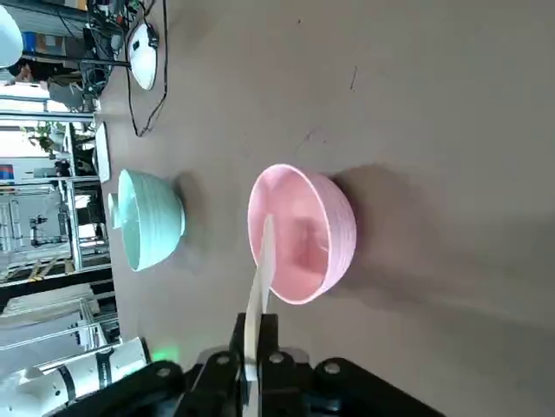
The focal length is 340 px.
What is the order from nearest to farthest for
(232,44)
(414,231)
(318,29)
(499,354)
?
(499,354) < (414,231) < (318,29) < (232,44)

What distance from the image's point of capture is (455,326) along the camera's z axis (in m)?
0.227

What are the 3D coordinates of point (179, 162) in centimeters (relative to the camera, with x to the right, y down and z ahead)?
(-19.8, -9.5, 66.7)

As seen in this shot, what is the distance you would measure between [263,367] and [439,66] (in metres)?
0.214

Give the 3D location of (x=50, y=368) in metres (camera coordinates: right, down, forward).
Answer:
(-0.699, 0.486, 1.022)

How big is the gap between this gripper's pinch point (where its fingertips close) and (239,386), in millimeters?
45

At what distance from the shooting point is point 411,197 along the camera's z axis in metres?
0.246

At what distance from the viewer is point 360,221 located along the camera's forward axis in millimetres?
289

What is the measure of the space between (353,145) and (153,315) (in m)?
0.906

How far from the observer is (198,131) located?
22.40 inches

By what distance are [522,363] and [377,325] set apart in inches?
4.19

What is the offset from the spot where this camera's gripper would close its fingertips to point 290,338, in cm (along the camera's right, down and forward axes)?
(2.3, 9.7, 24.0)

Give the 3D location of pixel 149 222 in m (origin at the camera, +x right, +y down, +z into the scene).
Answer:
(-0.225, 0.022, 0.583)

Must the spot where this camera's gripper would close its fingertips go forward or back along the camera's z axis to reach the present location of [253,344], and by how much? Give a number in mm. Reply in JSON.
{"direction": "back", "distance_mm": 34}

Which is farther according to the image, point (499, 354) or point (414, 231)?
point (414, 231)

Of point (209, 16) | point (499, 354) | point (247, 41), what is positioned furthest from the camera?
point (209, 16)

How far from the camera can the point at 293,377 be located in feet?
0.321

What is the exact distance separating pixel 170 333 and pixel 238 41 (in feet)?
2.346

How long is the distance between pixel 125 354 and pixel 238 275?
83.6cm

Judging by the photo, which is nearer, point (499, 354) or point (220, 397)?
point (220, 397)

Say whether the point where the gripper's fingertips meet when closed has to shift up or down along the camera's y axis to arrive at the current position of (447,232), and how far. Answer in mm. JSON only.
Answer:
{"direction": "up", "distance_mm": 39}

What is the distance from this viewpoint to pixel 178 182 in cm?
68.4

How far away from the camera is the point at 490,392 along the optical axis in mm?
213

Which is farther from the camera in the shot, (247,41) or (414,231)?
(247,41)

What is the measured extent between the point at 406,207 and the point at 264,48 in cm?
25.2

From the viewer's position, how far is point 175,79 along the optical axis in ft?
2.094

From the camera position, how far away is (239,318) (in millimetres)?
146
